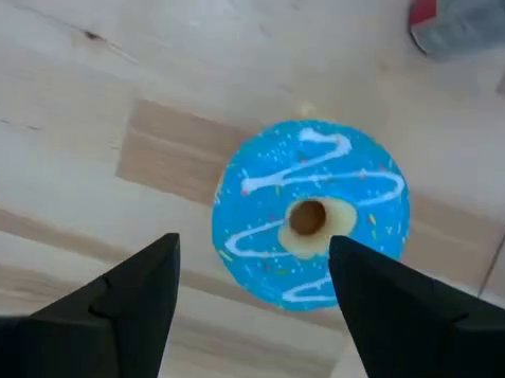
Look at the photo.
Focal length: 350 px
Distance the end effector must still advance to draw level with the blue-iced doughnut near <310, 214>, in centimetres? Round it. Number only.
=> 4
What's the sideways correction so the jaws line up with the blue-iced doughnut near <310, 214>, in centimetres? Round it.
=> right 3
